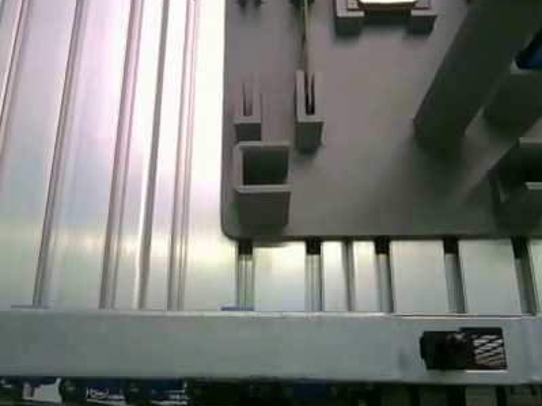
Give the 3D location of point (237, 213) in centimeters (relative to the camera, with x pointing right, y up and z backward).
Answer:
(-2.0, -0.7, -31.8)

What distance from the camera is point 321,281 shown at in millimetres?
309

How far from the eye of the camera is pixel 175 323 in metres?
0.127

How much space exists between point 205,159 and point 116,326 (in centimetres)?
21.7

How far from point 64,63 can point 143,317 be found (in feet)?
0.942

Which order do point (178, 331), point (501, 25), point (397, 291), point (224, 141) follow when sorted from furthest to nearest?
point (224, 141), point (397, 291), point (501, 25), point (178, 331)

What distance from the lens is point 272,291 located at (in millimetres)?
304

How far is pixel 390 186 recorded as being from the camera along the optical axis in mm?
326

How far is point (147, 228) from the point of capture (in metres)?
0.317

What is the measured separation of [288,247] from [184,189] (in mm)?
73

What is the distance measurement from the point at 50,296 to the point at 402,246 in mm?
207

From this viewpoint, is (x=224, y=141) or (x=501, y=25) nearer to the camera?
(x=501, y=25)

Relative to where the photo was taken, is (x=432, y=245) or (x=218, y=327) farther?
(x=432, y=245)

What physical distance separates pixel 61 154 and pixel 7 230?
5.8 centimetres

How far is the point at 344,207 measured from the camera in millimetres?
321

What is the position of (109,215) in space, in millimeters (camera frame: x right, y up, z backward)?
(-98, -7, -320)

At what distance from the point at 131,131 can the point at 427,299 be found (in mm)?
208

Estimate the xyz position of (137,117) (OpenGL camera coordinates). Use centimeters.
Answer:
(-8.6, 5.5, -34.7)

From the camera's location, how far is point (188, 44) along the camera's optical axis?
37.2cm

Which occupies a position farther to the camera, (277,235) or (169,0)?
(169,0)

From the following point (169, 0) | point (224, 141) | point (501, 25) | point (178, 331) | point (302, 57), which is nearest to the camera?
point (178, 331)

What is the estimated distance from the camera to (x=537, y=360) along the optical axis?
0.125 meters

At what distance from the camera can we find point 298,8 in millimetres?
377
